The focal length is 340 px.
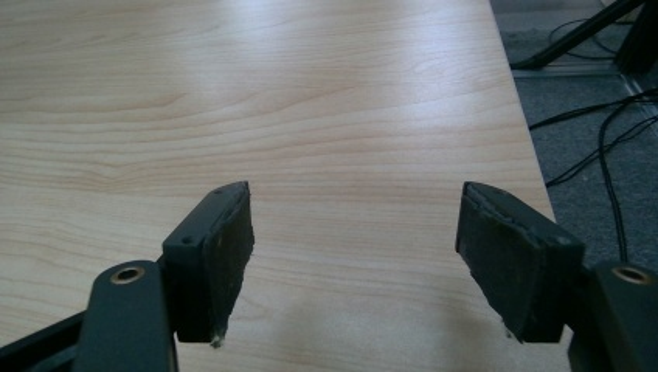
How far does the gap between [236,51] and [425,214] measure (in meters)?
0.192

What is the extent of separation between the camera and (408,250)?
0.417 ft

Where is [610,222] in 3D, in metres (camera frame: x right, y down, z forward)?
(0.733, 0.096, 0.869)

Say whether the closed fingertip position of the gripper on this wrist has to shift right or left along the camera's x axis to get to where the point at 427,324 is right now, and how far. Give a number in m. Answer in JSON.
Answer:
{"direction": "right", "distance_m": 0.023}

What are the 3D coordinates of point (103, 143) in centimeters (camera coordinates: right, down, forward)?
(-13.5, -2.5, 20.1)

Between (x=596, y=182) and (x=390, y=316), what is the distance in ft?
3.679

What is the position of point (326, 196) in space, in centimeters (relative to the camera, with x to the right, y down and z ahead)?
(-0.1, 0.5, 15.0)

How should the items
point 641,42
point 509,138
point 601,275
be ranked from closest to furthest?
point 601,275 < point 509,138 < point 641,42

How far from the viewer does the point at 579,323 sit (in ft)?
0.211

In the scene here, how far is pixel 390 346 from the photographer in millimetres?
107

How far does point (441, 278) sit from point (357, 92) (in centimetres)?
11.9

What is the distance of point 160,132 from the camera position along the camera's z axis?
7.84 inches

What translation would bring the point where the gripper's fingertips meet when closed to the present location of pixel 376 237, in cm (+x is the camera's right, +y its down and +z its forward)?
(1.0, 1.4, 2.0)

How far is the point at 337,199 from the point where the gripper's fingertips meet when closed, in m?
0.036

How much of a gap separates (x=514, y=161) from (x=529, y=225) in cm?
8.8

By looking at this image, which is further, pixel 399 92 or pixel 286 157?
pixel 399 92

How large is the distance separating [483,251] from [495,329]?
0.124 ft

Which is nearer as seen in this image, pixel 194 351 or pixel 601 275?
pixel 601 275

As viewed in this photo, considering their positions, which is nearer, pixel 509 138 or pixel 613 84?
pixel 509 138

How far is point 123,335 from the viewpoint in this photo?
0.051m

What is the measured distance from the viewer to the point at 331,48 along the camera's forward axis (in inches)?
9.16

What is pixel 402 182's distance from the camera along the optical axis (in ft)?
0.486

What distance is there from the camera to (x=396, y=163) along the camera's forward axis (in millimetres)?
156

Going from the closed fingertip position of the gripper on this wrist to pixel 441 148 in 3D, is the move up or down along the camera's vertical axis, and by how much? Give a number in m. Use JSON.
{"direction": "up", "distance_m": 0.024}

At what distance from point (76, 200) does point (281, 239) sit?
0.116 metres

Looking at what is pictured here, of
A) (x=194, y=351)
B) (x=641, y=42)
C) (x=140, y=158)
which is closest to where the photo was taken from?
(x=194, y=351)

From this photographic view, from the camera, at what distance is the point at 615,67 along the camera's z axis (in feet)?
4.083
